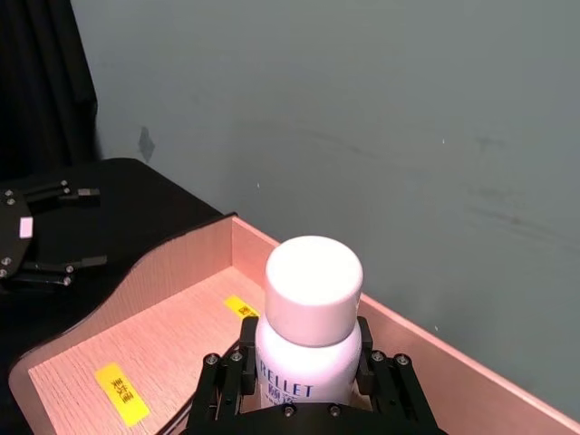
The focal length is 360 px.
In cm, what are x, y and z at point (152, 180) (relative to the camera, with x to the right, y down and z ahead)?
(-26.1, -7.1, 68.7)

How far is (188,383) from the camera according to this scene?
23.3 cm

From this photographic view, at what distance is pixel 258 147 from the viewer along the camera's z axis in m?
0.49

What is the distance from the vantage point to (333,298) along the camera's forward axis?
0.12m

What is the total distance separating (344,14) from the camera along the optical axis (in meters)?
0.34

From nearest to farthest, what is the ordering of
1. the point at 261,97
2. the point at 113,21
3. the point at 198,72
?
the point at 261,97
the point at 198,72
the point at 113,21

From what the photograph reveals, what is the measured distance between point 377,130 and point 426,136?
5.1cm

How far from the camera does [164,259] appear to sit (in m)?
0.28

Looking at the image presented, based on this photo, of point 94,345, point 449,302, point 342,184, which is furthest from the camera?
point 342,184

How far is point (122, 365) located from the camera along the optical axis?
9.48 inches

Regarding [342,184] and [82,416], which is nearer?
[82,416]

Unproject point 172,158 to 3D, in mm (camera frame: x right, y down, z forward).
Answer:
(-217, -112, 670)

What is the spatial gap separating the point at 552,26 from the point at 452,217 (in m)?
0.16

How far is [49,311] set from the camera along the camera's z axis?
1.260 feet

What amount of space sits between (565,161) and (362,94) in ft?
0.60

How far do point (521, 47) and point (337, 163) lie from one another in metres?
0.20

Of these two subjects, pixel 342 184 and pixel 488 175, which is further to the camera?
pixel 342 184

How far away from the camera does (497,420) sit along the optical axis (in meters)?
0.20

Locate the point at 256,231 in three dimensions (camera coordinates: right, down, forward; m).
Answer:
(-0.026, 0.012, 0.304)

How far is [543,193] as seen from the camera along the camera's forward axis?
27.5 cm

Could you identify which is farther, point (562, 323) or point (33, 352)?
point (562, 323)

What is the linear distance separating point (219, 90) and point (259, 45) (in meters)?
0.10

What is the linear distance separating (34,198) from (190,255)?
14.6 centimetres
